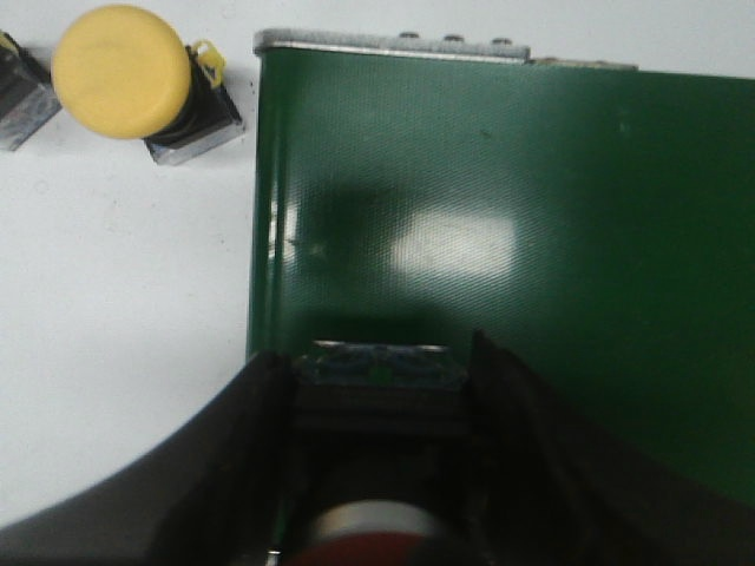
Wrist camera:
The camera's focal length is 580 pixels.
To pick up the yellow button, how wide is it across, in inches?
Answer:
1.5
camera to the yellow button distance pls
Use inches.
Answer:
6.5
